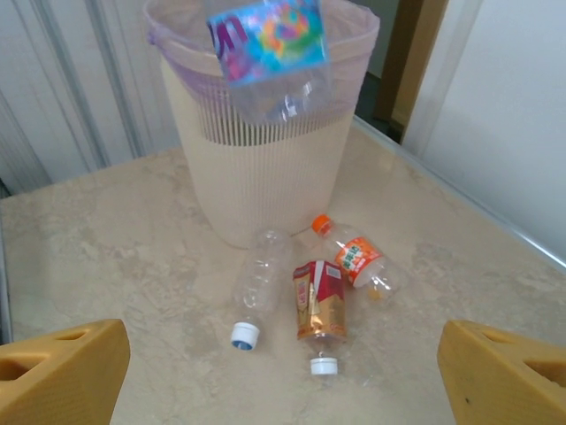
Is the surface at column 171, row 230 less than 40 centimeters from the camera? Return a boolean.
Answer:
false
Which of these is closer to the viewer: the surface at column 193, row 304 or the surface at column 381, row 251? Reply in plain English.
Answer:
It's the surface at column 193, row 304.
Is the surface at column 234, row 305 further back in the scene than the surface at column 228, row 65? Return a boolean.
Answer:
true
